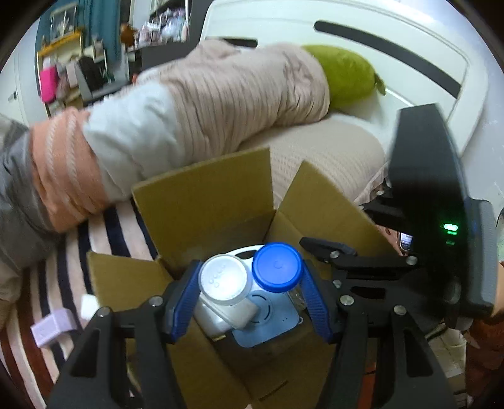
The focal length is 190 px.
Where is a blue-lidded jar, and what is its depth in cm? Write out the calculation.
Position in the image: (278, 267)
Opposite edges: (253, 278), (302, 275)
Size in the image = sqrt((302 - 253)**2 + (278 - 275)**2) = 49 px
Real size ~ 2.8 cm
Depth = focal length * real size / size in the image = 190 * 2.8 / 49 = 10.9 cm
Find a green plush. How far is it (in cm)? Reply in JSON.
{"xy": [346, 75], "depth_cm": 36.7}
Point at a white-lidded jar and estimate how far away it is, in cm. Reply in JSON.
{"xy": [225, 280], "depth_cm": 9.9}
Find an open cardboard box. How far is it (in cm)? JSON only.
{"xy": [205, 201], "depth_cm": 17.0}
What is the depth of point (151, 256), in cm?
27.2
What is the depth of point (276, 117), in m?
0.380
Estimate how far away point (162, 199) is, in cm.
14.7
